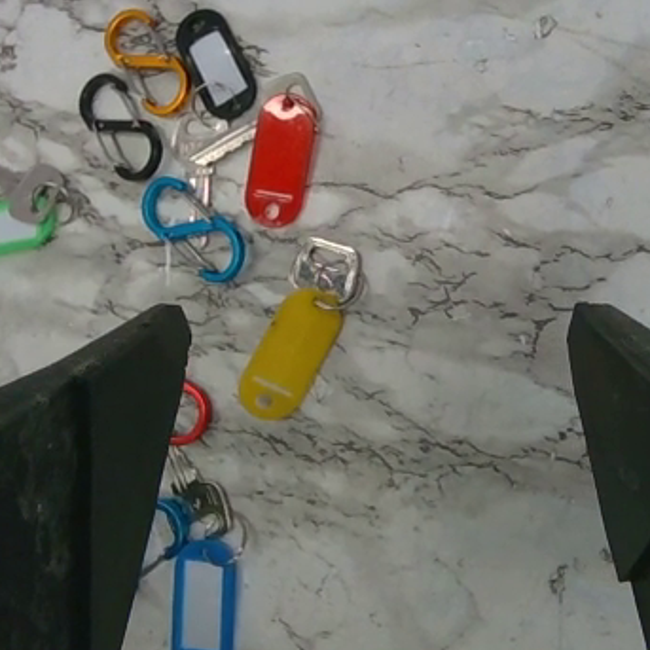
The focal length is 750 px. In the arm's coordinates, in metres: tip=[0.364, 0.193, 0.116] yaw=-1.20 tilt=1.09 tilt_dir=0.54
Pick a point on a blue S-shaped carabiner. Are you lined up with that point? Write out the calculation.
Blue S-shaped carabiner: at (177, 234)
Spot straight below the gripper: (479, 336)
Offset right in the image: about -0.111 m
Offset up in the image: about 0.039 m
Image right, in the arm's axes = (cos(yaw), sin(yaw)) = (cos(-1.20), sin(-1.20)) = (0.362, -0.932)
Image up, in the arm's axes = (-sin(yaw), cos(yaw)) = (0.932, 0.362)
Move = offset right * image right + offset up * image up = -0.111 * (0.362, -0.932) + 0.039 * (0.932, 0.362) = (-0.004, 0.118) m
Goal = tip + move = (0.364, 0.193) + (-0.004, 0.118) = (0.360, 0.311) m
Length of the move = sqrt((-0.004)^2 + 0.118^2) = 0.118 m
Lined up (within 0.02 m)? 0.118 >= 0.02, so no
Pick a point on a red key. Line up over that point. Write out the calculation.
Red key: at (287, 124)
Spot straight below the gripper: (479, 336)
Offset right in the image: about -0.067 m
Offset up in the image: about 0.076 m
Image right, in the arm's axes = (cos(yaw), sin(yaw)) = (cos(-1.20), sin(-1.20)) = (0.362, -0.932)
Image up, in the arm's axes = (-sin(yaw), cos(yaw)) = (0.932, 0.362)
Move = offset right * image right + offset up * image up = -0.067 * (0.362, -0.932) + 0.076 * (0.932, 0.362) = (0.047, 0.090) m
Goal = tip + move = (0.364, 0.193) + (0.047, 0.090) = (0.411, 0.283) m
Length of the move = sqrt(0.047^2 + 0.090^2) = 0.102 m
Lined up before moving (within 0.02 m)? 0.102 >= 0.02, so no
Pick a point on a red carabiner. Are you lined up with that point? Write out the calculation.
Red carabiner: at (199, 423)
Spot straight below the gripper: (479, 336)
Offset right in the image: about -0.100 m
Offset up in the image: about -0.029 m
Image right, in the arm's axes = (cos(yaw), sin(yaw)) = (cos(-1.20), sin(-1.20)) = (0.362, -0.932)
Image up, in the arm's axes = (-sin(yaw), cos(yaw)) = (0.932, 0.362)
Move = offset right * image right + offset up * image up = -0.100 * (0.362, -0.932) + (-0.029) * (0.932, 0.362) = (-0.063, 0.083) m
Goal = tip + move = (0.364, 0.193) + (-0.063, 0.083) = (0.301, 0.276) m
Length of the move = sqrt((-0.063)^2 + 0.083^2) = 0.104 m
Lined up (within 0.02 m)? 0.104 >= 0.02, so no
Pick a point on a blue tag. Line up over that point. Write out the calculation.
Blue tag: at (207, 575)
Spot straight below the gripper: (479, 336)
Offset right in the image: about -0.098 m
Offset up in the image: about -0.080 m
Image right, in the arm's axes = (cos(yaw), sin(yaw)) = (cos(-1.20), sin(-1.20)) = (0.362, -0.932)
Image up, in the arm's axes = (-sin(yaw), cos(yaw)) = (0.932, 0.362)
Move = offset right * image right + offset up * image up = -0.098 * (0.362, -0.932) + (-0.080) * (0.932, 0.362) = (-0.110, 0.062) m
Goal = tip + move = (0.364, 0.193) + (-0.110, 0.062) = (0.254, 0.255) m
Length of the move = sqrt((-0.110)^2 + 0.062^2) = 0.126 m
Lined up before moving (within 0.02 m)? 0.126 >= 0.02, so no
